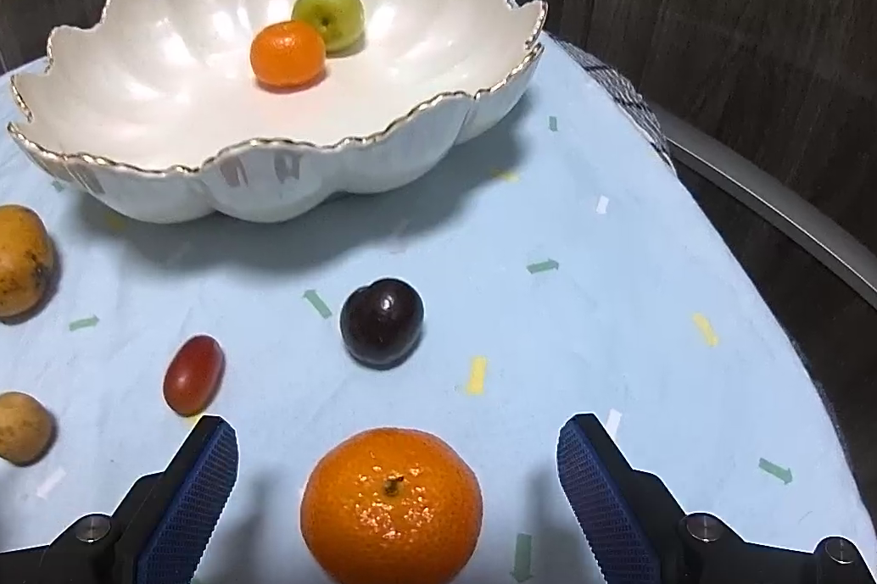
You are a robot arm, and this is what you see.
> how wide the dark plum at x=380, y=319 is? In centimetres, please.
~2.8 cm
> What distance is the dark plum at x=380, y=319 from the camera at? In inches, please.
~6.5 in
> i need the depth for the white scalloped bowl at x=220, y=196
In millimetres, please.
~169 mm
